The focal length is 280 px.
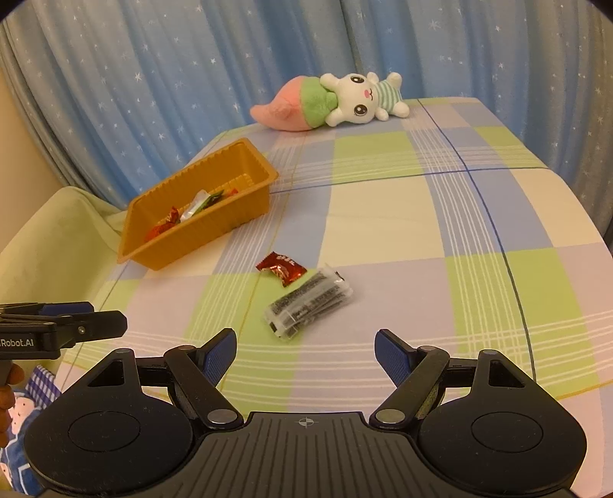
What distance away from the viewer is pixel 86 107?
80.1 cm

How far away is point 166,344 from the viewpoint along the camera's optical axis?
31.4cm

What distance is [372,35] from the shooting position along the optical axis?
0.581m

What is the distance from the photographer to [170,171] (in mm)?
1048

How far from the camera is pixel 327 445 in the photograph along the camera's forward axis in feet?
0.160

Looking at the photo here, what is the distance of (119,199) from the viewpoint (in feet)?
3.884

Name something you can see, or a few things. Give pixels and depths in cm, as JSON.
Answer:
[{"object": "plush rabbit", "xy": [360, 100], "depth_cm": 53.6}]

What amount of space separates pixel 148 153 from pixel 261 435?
131.2cm

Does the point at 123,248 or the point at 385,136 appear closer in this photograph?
the point at 123,248

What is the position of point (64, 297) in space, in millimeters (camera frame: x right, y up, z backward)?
(-1091, -149, -946)

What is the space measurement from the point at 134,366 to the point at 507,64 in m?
1.040

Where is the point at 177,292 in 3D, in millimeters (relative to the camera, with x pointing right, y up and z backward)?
(-181, -39, -373)

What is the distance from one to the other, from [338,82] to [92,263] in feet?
4.247

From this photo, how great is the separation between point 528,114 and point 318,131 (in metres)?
0.735

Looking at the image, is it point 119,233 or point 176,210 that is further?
point 119,233

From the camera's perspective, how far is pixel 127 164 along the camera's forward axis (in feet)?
3.462

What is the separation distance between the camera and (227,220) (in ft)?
1.346

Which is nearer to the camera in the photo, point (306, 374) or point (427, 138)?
point (306, 374)
